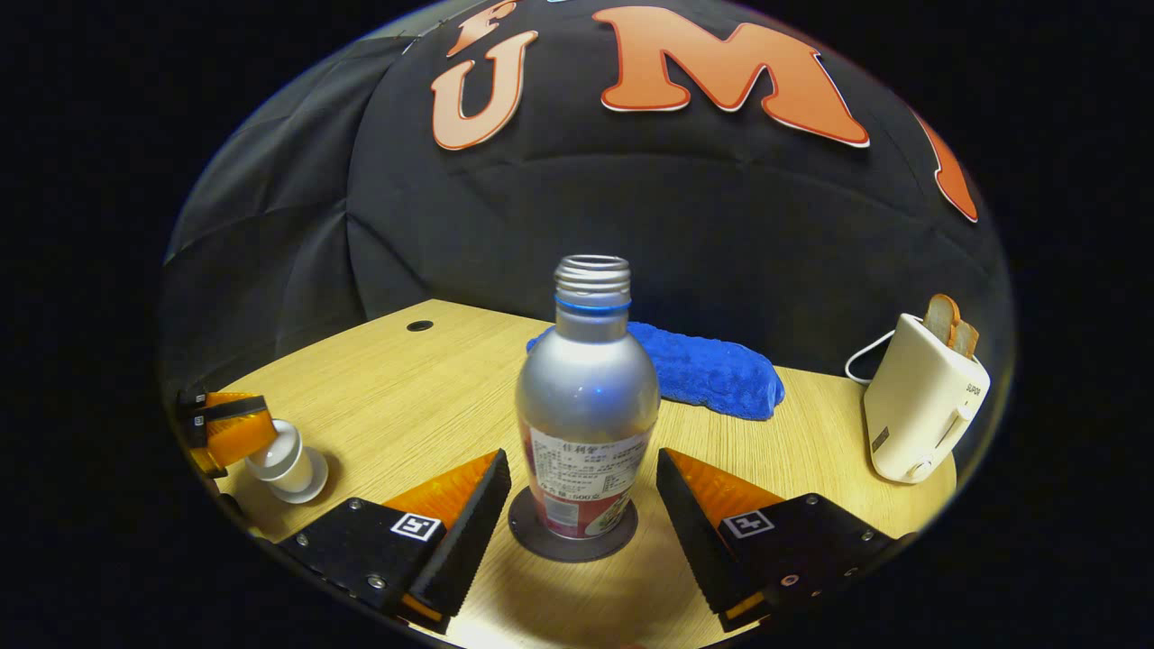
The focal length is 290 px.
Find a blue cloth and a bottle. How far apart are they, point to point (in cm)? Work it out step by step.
Blue cloth: pixel (715, 375), depth ~ 32.2 cm
Bottle: pixel (587, 381), depth ~ 9.4 cm
Gap in the image plane ~ 16.7 cm
Depth gap = 32.2 - 9.4 = 22.8 cm
Total distance = sqrt(gap in the image plane**2 + depth gap**2) = sqrt(16.7**2 + 22.8**2) = 28.3 cm
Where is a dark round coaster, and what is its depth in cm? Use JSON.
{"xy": [571, 551], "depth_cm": 14.1}
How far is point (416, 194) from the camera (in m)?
0.470
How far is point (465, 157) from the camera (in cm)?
40.3
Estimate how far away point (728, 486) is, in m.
0.097
